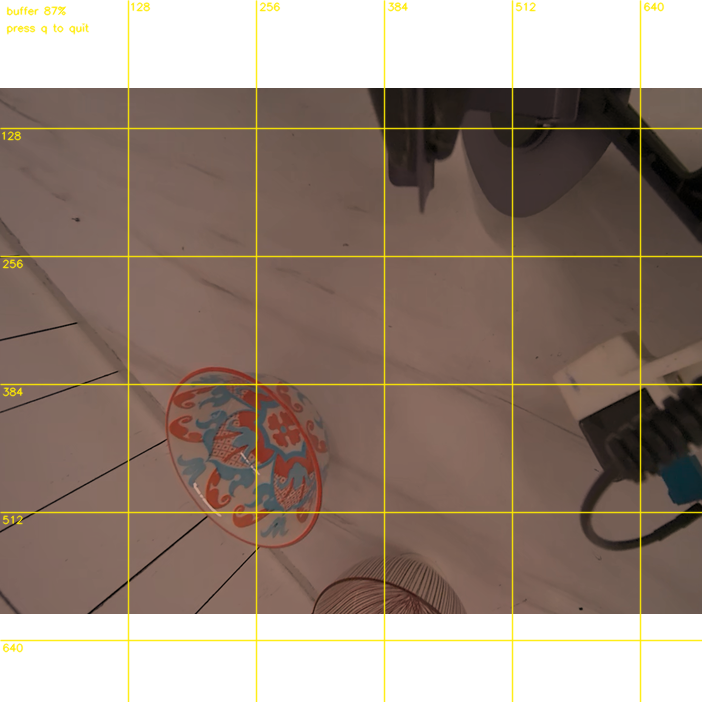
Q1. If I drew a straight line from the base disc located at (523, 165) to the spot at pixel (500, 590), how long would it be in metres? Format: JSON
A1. {"value_m": 0.255}

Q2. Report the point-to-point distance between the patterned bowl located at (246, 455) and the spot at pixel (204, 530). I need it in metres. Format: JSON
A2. {"value_m": 0.109}

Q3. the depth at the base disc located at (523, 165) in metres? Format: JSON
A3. {"value_m": 0.165}

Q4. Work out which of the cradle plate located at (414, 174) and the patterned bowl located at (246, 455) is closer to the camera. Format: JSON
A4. {"value": "cradle plate"}

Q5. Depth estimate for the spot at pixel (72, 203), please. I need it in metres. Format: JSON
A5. {"value_m": 0.370}

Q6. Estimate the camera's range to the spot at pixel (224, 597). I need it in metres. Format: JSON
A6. {"value_m": 0.364}

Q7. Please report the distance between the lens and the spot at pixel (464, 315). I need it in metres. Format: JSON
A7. {"value_m": 0.231}

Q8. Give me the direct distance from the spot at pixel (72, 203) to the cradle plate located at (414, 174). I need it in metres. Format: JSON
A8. {"value_m": 0.359}

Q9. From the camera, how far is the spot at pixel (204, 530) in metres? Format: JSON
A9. {"value_m": 0.388}

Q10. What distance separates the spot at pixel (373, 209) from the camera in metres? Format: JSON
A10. {"value_m": 0.243}

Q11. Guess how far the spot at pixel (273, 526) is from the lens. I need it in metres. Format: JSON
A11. {"value_m": 0.293}

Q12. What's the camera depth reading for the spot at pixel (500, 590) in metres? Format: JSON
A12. {"value_m": 0.268}

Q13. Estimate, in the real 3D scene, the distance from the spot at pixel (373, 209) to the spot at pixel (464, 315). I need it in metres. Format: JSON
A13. {"value_m": 0.079}

